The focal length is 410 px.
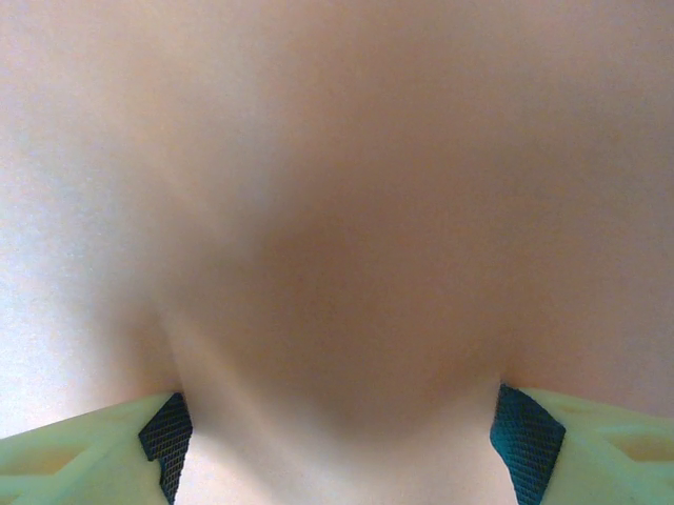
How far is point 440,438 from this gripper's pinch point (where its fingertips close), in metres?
0.02

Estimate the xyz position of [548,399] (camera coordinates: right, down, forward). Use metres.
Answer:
(0.042, 0.029, 0.081)

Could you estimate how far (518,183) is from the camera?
2.84 inches

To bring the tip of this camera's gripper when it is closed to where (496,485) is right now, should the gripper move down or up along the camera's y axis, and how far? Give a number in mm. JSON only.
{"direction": "down", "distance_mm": 23}

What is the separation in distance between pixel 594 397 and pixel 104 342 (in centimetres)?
10.8

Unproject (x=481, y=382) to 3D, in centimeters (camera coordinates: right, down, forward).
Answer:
(3.1, 2.9, 9.0)

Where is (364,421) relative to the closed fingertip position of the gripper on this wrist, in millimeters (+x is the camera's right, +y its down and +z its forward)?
(5, 3, 1)

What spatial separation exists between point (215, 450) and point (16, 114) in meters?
0.08

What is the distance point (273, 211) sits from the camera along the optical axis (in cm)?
7.4

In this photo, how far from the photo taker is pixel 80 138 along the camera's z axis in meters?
0.07

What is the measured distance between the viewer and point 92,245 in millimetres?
77

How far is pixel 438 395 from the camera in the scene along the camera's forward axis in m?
0.09

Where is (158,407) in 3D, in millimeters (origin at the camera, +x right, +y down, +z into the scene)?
(-36, 31, 80)

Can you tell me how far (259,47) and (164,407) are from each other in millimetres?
69

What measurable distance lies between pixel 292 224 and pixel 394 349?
34mm

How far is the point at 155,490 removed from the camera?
0.08 m

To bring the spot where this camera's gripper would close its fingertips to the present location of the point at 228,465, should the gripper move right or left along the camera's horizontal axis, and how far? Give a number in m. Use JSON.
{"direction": "left", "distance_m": 0.029}

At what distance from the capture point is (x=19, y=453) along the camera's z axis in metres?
0.07

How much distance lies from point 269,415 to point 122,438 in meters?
0.03

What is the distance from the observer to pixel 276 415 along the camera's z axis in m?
0.09

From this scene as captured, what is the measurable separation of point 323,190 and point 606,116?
0.05m

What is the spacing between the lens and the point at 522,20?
6.2cm
